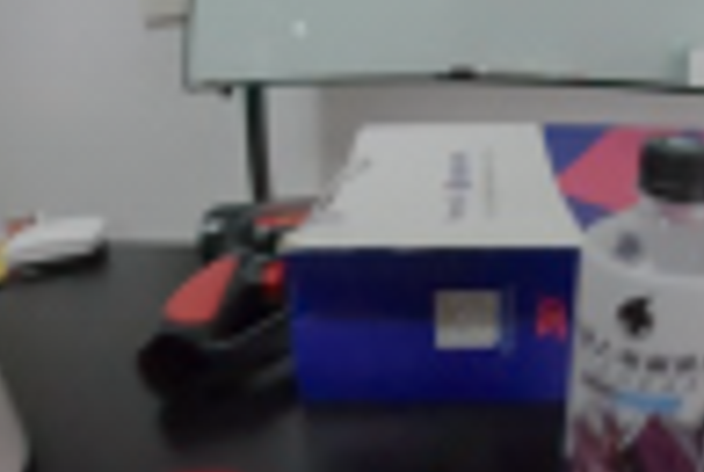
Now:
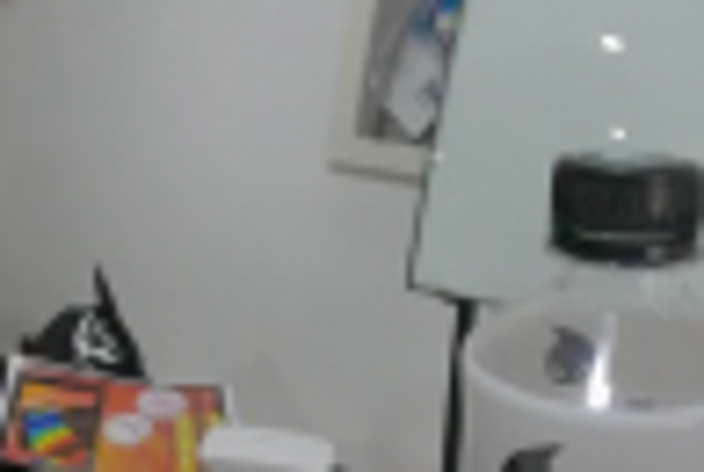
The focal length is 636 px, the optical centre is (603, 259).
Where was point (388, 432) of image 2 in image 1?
hidden
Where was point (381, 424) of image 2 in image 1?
hidden
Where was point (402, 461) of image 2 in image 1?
hidden
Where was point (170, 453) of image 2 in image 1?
out of view
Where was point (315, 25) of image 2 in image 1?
out of view
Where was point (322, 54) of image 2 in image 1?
out of view
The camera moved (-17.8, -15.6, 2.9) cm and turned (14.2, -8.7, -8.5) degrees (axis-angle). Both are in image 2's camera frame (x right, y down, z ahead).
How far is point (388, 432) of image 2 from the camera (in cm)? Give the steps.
Match in image 1: hidden, so can't triangulate
Depth by eye: about 137.7 cm
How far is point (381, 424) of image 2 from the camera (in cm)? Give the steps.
Match in image 1: hidden, so can't triangulate
Depth by eye: about 137.4 cm
